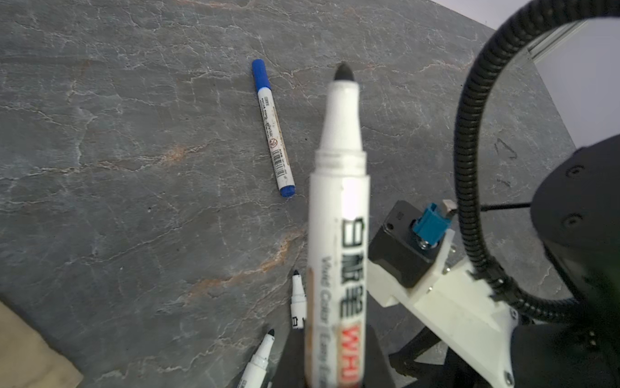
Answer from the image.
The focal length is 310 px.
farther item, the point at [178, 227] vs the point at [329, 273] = point at [178, 227]
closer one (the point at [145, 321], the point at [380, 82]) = point at [145, 321]
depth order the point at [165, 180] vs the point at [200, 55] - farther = point at [200, 55]
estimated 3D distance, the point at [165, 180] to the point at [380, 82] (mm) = 281
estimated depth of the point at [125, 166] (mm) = 235
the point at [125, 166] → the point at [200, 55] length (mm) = 125
